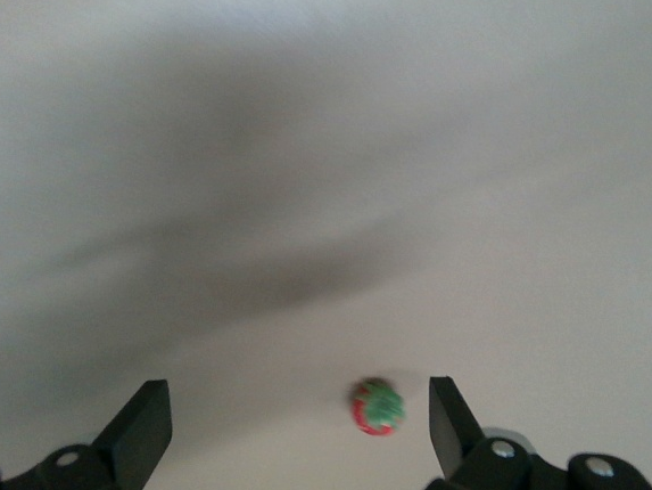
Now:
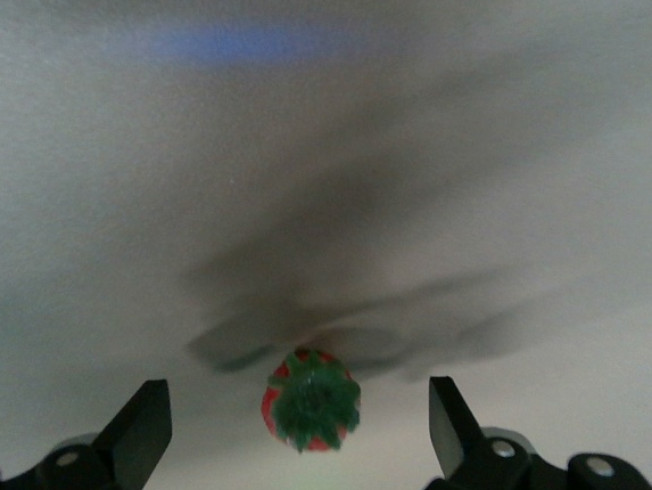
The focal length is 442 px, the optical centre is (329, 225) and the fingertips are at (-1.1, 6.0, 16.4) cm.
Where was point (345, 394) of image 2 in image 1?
[398, 403]
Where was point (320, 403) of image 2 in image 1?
[388, 407]
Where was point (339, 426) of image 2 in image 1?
[397, 419]
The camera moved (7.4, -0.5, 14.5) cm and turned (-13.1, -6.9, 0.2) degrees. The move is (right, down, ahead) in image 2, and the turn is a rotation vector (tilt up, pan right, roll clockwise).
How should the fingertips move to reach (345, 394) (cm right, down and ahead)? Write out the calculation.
In image 1: (398, 403)
Lens distortion: small
With the camera's turn undone = (398, 403) rotated by (13.1, 6.9, -0.2) degrees = (448, 296)
Disparity in x = 448 - 345 = 103 px
Pixels from centre = 448 - 329 = 119 px
Depth = (focal length * move right - pixels from centre * move ahead) / disparity = (442 * 7.4 - 119 * 14.5) / 103 = (3270.8 - 1725.5) / 103 = 1545.3 / 103 = 15.0 cm
Right of the camera = (x - centre x) * depth / focal length = (345 - 329) * 15.0 / 442 = 0.5 cm
Down from the camera = (y - centre y) * depth / focal length = (394 - 225) * 15.0 / 442 = 5.7 cm
From the fingertips = (right, down, depth) - fingertips = (0.5, 5.7, 15.0) - (-1.1, 6.0, 16.4) = (1.6, -0.3, -1.4) cm
Between the fingers? yes
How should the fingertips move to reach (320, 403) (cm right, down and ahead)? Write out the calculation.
In image 1: (388, 407)
Lens distortion: small
With the camera's turn undone = (388, 407) rotated by (13.1, 6.9, -0.2) degrees = (438, 300)
Disparity in x = 438 - 320 = 118 px
Pixels from centre = 438 - 329 = 109 px
Depth = (focal length * move right - pixels from centre * move ahead) / disparity = (442 * 7.4 - 109 * 14.5) / 118 = (3270.8 - 1580.5) / 118 = 1690.3 / 118 = 14.3 cm
Right of the camera = (x - centre x) * depth / focal length = (320 - 329) * 14.3 / 442 = -0.3 cm
Down from the camera = (y - centre y) * depth / focal length = (403 - 225) * 14.3 / 442 = 5.8 cm
From the fingertips = (right, down, depth) - fingertips = (-0.3, 5.8, 14.3) - (-1.1, 6.0, 16.4) = (0.8, -0.2, -2.1) cm
Between the fingers? yes
